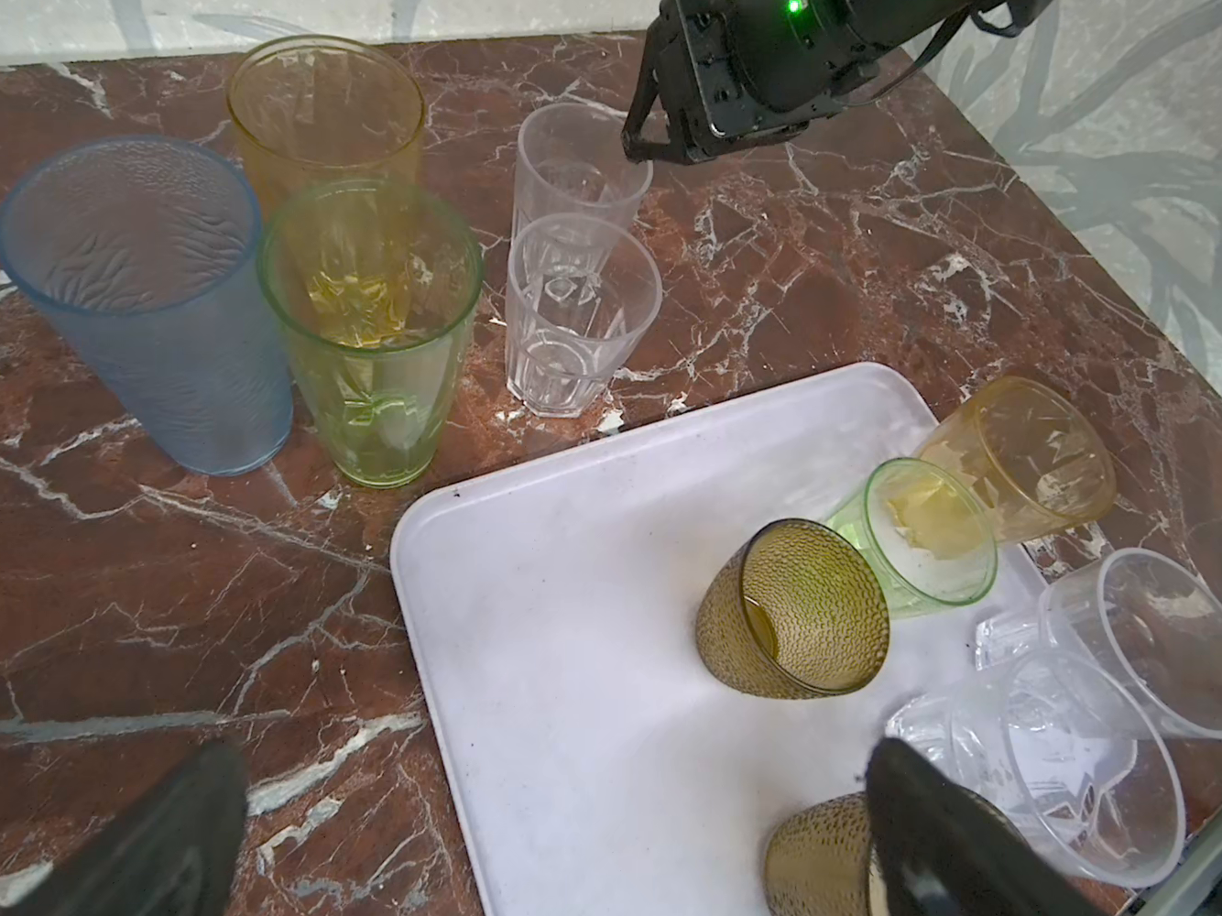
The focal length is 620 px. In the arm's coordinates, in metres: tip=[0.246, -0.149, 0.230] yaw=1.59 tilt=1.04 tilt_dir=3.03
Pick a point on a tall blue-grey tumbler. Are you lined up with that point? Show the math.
Tall blue-grey tumbler: at (128, 227)
Going straight down, the gripper lands at: (453, 811)
Gap right in the image ≈ -0.162 m
Gap up in the image ≈ 0.197 m
Image right, in the arm's axes = (cos(yaw), sin(yaw)) = (cos(1.59), sin(1.59)) = (-0.019, 1.000)
Image up, in the arm's axes = (-sin(yaw), cos(yaw)) = (-1.000, -0.019)
Move = gap right * image right + gap up * image up = -0.162 * (-0.019, 1.000) + 0.197 * (-1.000, -0.019) = (-0.194, -0.166) m
New position = tip + move = (0.246, -0.149) + (-0.194, -0.166) = (0.052, -0.315) m
Distance to move = sqrt((-0.194)^2 + (-0.166)^2) = 0.255 m
Lined up (within 0.02 m)? 0.255 >= 0.02, so no
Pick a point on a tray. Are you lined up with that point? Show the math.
Tray: at (629, 777)
Going straight down, the gripper lands at: (453, 811)
Gap right in the image ≈ 0.084 m
Gap up in the image ≈ 0.014 m
Image right, in the arm's axes = (cos(yaw), sin(yaw)) = (cos(1.59), sin(1.59)) = (-0.019, 1.000)
Image up, in the arm's axes = (-sin(yaw), cos(yaw)) = (-1.000, -0.019)
Move = gap right * image right + gap up * image up = 0.084 * (-0.019, 1.000) + 0.014 * (-1.000, -0.019) = (-0.016, 0.084) m
New position = tip + move = (0.246, -0.149) + (-0.016, 0.084) = (0.230, -0.065) m
Distance to move = sqrt((-0.016)^2 + 0.084^2) = 0.086 m
Lined up (within 0.02 m)? 0.086 >= 0.02, so no
